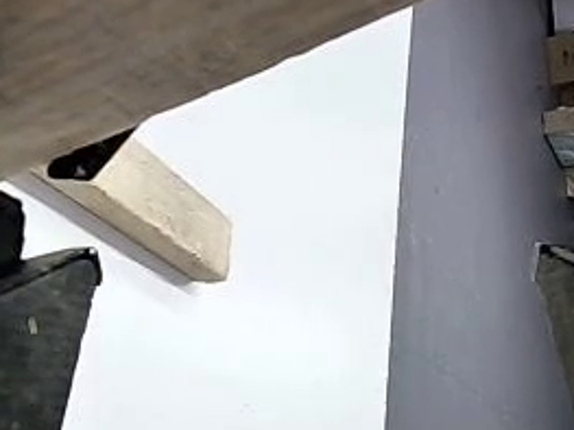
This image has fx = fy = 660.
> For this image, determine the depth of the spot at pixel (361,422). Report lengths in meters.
0.448 meters.
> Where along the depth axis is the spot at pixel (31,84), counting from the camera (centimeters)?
7.4 centimeters.
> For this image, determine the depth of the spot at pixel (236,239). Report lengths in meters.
0.369 meters.
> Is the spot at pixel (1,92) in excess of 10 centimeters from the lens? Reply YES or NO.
NO.
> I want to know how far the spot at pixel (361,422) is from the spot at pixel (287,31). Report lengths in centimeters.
41.1 centimeters.
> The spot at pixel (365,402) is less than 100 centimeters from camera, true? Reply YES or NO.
YES.
